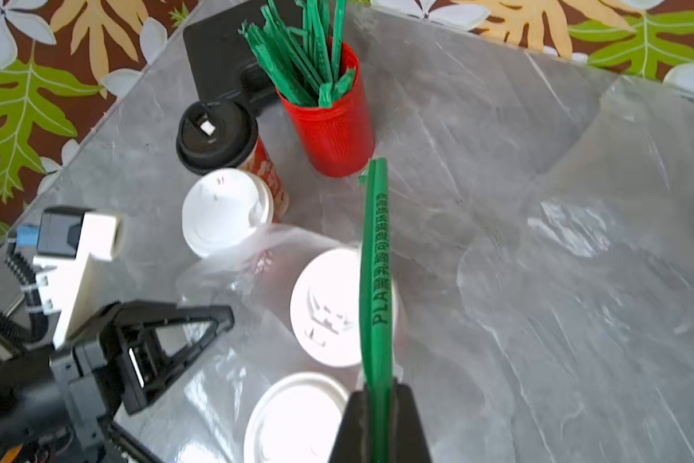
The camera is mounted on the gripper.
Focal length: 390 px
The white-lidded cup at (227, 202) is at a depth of 37.1 cm.
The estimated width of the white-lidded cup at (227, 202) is 8.7 cm.
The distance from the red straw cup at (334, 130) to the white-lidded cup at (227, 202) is 16.2 cm.
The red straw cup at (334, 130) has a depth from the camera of 47.6 cm.
